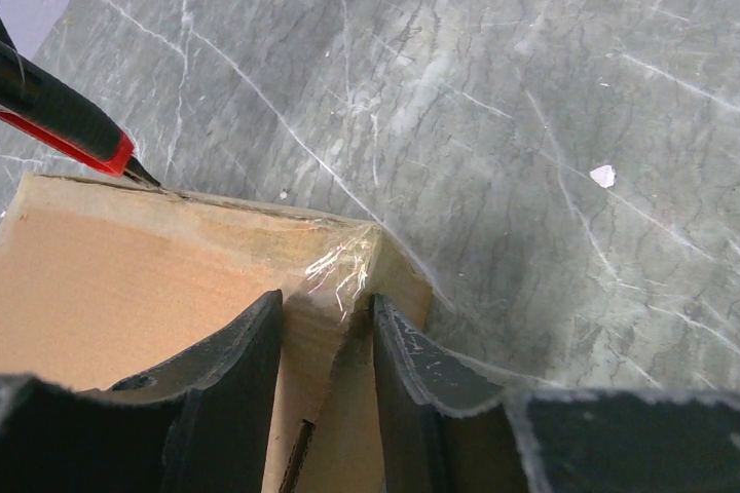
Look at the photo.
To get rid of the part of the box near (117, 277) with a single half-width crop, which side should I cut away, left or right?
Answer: left
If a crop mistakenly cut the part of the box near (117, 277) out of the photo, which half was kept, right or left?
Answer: right
